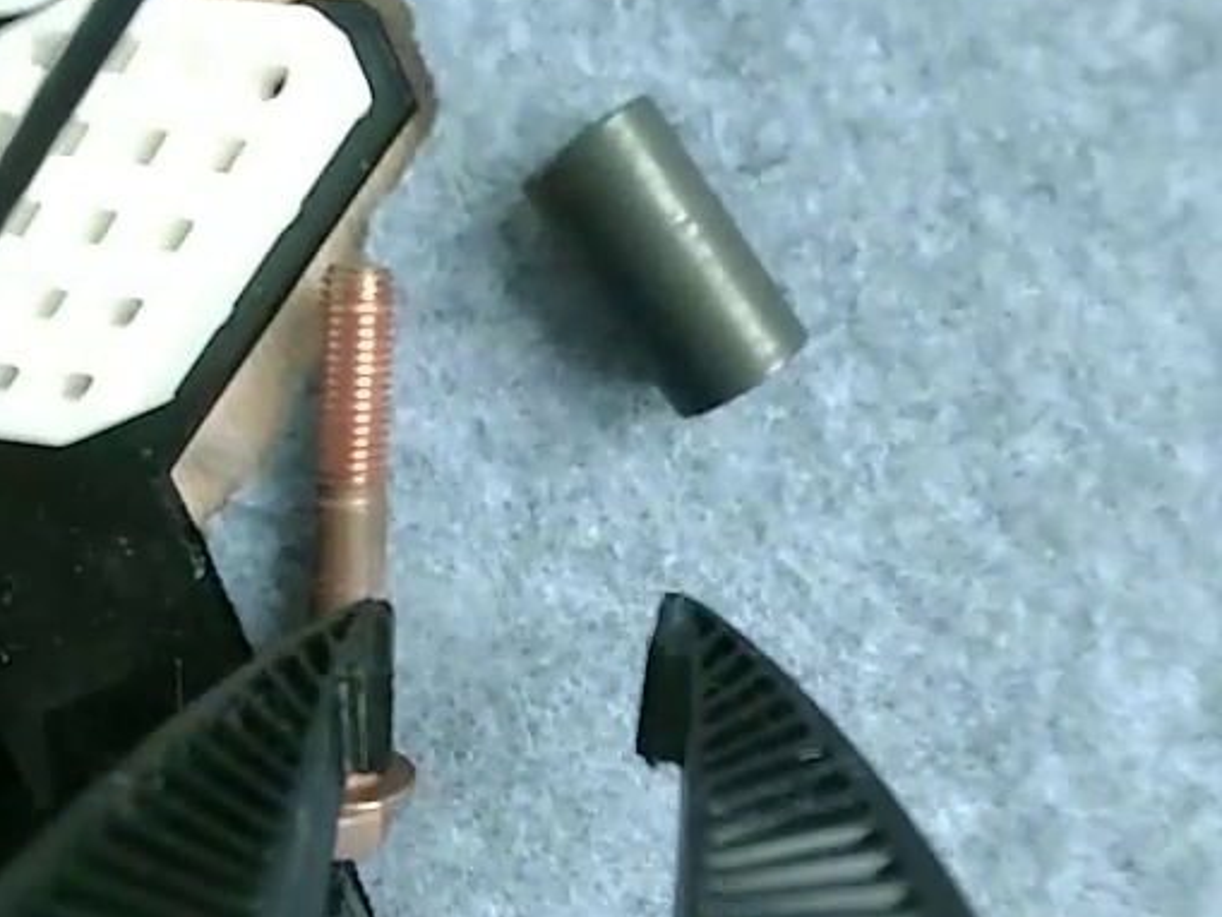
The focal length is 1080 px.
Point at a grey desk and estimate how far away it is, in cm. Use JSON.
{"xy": [959, 116], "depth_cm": 12.8}
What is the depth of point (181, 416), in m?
0.144
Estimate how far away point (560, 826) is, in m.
0.149
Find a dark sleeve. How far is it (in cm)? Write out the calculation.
Pixel: (668, 258)
Edges: (580, 133), (752, 388)
Size in the image = √((752 − 580)² + (388 − 133)²) = 308 px
Actual size ≈ 3.4 cm
Distance from the camera = focal length × actual size / size in the image = 1080 × 3.4 / 308 = 11.9 cm
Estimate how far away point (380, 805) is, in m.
0.138
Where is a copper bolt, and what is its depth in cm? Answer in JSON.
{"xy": [351, 428], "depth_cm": 13.5}
